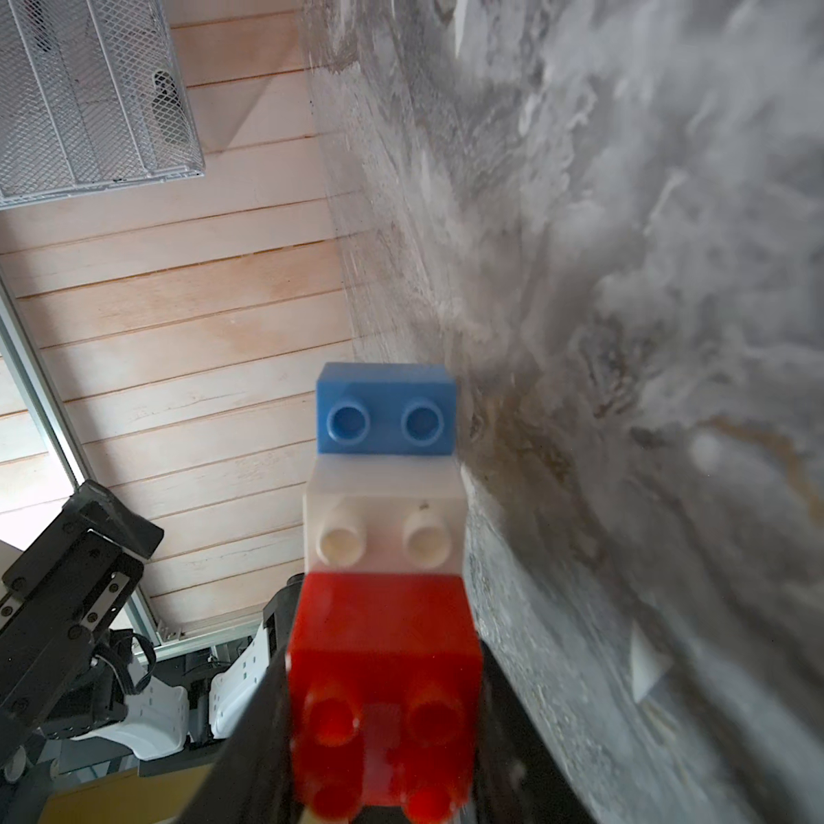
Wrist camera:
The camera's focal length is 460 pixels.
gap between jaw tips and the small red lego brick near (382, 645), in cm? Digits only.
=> 2.7
